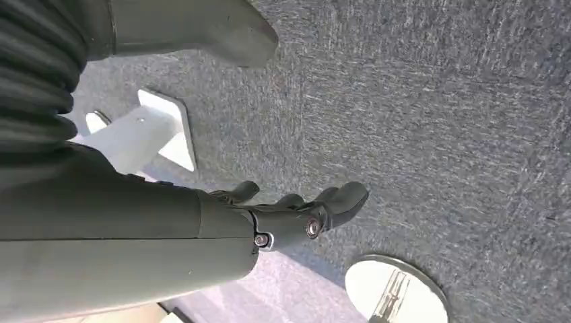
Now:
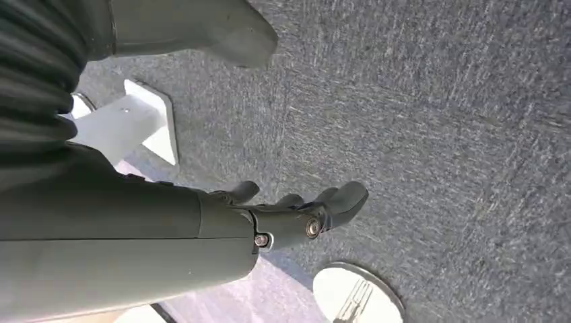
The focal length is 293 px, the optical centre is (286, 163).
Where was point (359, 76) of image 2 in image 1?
[378, 52]
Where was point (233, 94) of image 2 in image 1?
[247, 90]
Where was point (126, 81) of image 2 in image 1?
[140, 92]
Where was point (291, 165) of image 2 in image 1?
[312, 157]
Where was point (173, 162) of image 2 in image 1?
[191, 168]
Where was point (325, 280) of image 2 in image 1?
[357, 275]
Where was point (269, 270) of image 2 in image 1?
[296, 271]
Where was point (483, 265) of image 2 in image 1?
[533, 243]
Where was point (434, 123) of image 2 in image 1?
[465, 92]
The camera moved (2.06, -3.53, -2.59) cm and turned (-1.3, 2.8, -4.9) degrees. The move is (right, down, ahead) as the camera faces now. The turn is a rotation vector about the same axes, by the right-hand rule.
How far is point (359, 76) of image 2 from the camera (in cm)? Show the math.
In image 1: (378, 52)
Lens distortion: small
With the camera's turn undone = (378, 52) rotated by (1.3, -2.8, 4.9) degrees = (373, 54)
Shift in y = 54 − 76 = -22 px
Pixels from centre = 54 − 163 = -109 px
Depth = (focal length × move down − pixels from centre × move ahead) / shift = (293 × (-3.53) − (-109) × (-2.59)) / (-22) = (-1034.29 − 282.31) / (-22) = -1316.6 / (-22) = 59.8 cm
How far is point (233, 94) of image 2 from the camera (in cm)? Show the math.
In image 1: (247, 90)
Lens distortion: small
With the camera's turn undone = (247, 90) rotated by (1.3, -2.8, 4.9) degrees = (239, 79)
Shift in y = 79 − 94 = -15 px
Pixels from centre = 79 − 163 = -84 px
Depth = (focal length × move down − pixels from centre × move ahead) / shift = (293 × (-3.53) − (-84) × (-2.59)) / (-15) = (-1034.29 − 217.56) / (-15) = -1251.85 / (-15) = 83.5 cm
